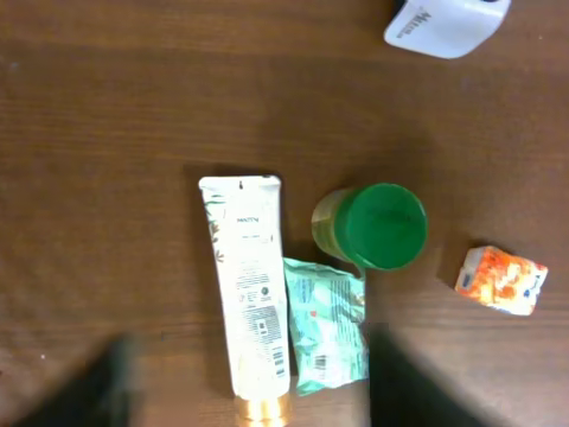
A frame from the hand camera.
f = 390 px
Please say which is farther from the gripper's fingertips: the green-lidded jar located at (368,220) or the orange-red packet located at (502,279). The orange-red packet
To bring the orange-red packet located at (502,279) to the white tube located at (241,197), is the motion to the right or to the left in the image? Left
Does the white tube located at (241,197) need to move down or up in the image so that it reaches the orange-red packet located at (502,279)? Down
